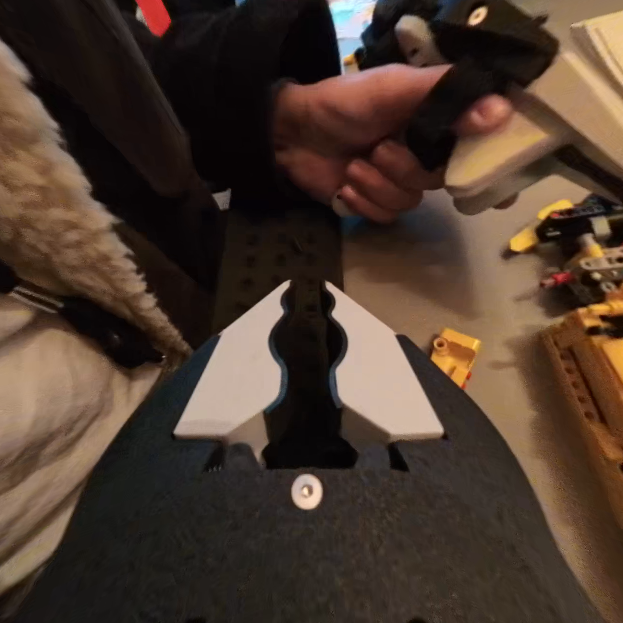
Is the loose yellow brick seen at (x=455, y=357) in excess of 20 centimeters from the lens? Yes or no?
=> no
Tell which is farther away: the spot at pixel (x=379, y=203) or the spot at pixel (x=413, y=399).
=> spot at pixel (x=379, y=203)
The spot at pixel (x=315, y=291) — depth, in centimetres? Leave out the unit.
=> 19.3
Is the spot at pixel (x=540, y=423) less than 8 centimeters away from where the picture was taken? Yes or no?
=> no
